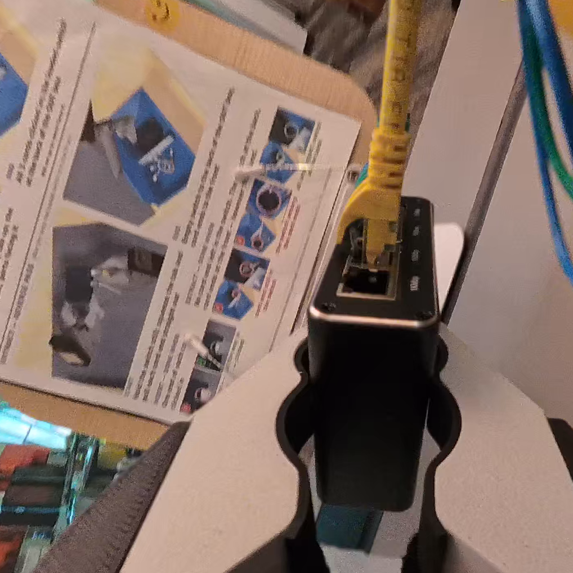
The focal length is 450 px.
Tell me how far into the scene the surface at 339,474 sits, measured from the camera.
Options: 11 cm | 18 cm
Answer: 11 cm
What's the depth of the surface at 378,380 in this frame?
Options: 5 cm | 20 cm | 10 cm | 40 cm
Answer: 10 cm
How far into the scene is the surface at 332,203, counting from the camera?
Options: 38 cm | 19 cm | 154 cm | 77 cm
Answer: 38 cm
